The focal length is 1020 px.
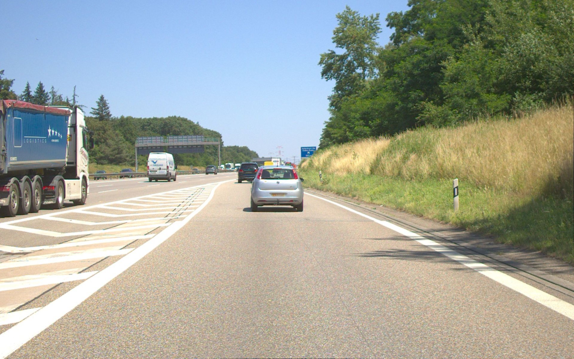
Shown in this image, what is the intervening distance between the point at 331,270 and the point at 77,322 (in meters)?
5.48

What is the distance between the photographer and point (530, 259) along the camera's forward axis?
640 inches

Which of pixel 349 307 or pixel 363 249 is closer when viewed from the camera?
pixel 349 307

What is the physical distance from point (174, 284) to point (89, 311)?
2497 mm

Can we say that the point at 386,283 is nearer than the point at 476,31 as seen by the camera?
Yes

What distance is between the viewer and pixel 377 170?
5613 centimetres

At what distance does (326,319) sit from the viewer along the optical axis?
10272mm

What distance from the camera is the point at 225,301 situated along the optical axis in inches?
459

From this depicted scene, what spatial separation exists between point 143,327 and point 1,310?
6.47ft

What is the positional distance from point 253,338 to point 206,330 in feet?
2.05

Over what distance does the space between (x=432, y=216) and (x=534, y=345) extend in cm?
1911

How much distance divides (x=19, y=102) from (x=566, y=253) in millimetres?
18127

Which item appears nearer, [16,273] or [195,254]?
[16,273]

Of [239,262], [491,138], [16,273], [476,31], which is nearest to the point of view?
[16,273]

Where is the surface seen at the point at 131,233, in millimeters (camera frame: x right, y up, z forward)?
(-3386, -1270, 22616)

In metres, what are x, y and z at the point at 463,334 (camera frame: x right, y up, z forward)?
(1.62, -1.43, 9.32)

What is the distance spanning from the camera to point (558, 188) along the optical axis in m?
23.1

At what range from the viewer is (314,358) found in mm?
8153

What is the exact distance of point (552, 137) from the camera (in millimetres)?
28354

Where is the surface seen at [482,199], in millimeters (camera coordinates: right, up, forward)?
(5366, -627, 27908)

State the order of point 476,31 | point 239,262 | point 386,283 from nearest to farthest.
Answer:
point 386,283 → point 239,262 → point 476,31

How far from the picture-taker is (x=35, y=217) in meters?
28.7

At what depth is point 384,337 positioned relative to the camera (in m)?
9.14
